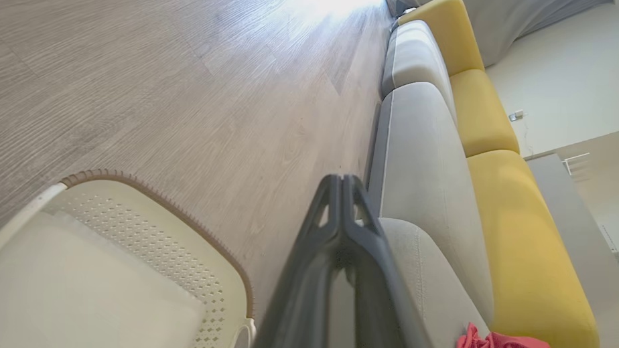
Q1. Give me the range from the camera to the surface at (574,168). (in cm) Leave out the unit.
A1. 201

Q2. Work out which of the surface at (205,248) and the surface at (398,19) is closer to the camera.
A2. surface at (205,248)

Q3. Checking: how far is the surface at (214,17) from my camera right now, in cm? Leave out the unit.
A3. 82

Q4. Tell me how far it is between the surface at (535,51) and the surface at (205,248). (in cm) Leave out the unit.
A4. 375

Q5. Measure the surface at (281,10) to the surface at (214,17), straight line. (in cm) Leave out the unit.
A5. 40

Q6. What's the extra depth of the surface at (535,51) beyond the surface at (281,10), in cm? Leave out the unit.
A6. 183

